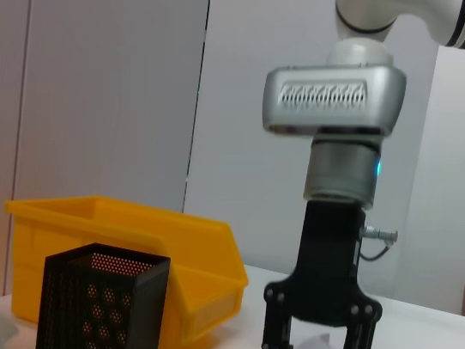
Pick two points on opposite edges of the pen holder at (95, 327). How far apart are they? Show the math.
Physical size ≈ 9.6 cm
Edge pixels: (39, 320), (158, 337)
Apparent size = √((158 − 39)² + (337 − 320)²) = 120 px
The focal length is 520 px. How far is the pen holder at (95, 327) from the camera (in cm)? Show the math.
Distance = focal length × physical size ÷ apparent size = 520 × 9.6 ÷ 120 = 41.6 cm
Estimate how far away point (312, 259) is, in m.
0.40
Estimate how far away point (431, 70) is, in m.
0.85
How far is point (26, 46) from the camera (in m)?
0.57
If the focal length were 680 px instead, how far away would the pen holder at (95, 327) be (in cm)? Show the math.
Distance = focal length × physical size ÷ apparent size = 680 × 9.6 ÷ 120 = 54.4 cm
